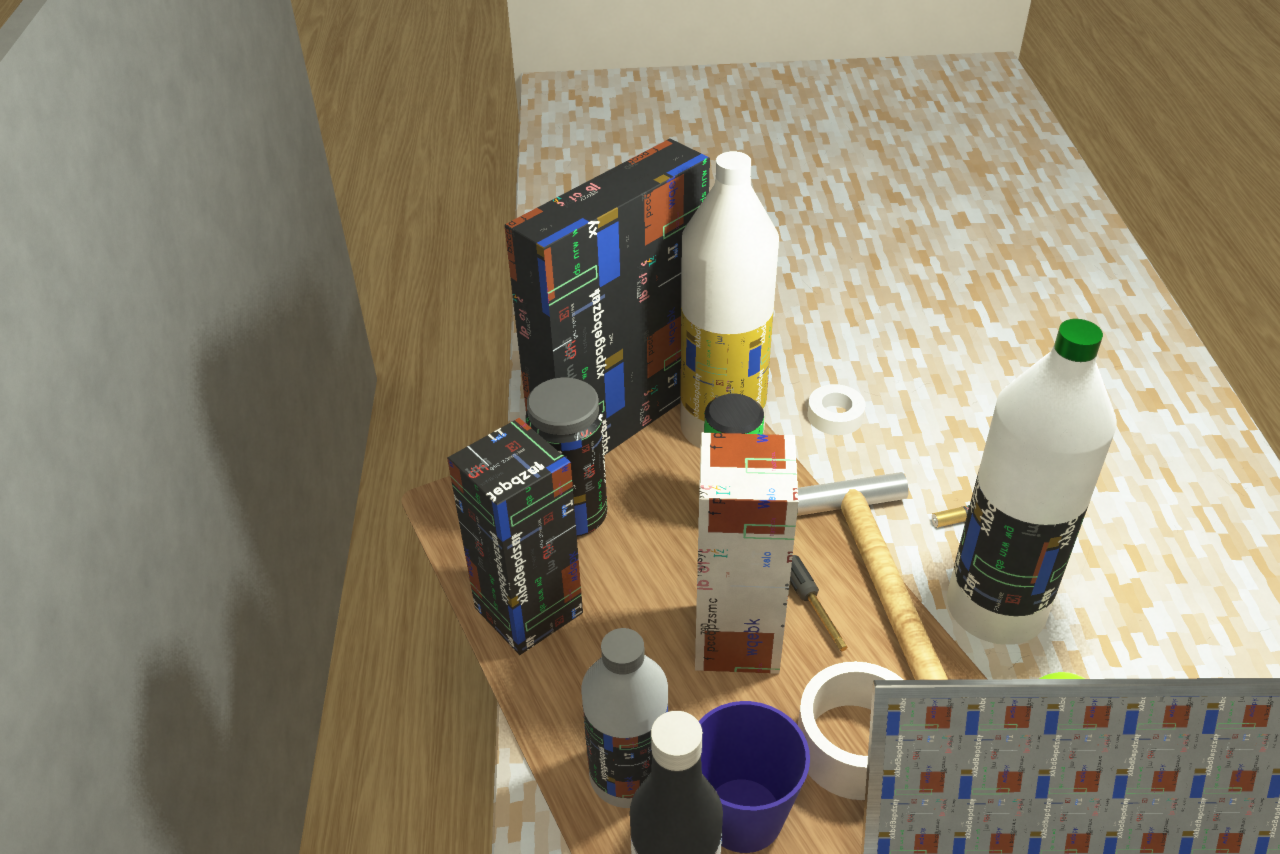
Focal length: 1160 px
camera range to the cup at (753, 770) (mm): 902
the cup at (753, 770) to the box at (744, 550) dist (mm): 175
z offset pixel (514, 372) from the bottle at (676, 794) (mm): 583
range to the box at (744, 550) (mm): 879
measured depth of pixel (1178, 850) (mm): 783
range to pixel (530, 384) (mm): 1102
